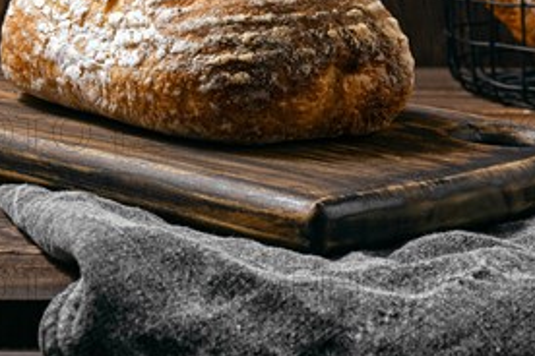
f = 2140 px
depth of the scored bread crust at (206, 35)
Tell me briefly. Depth: 46.8 in.
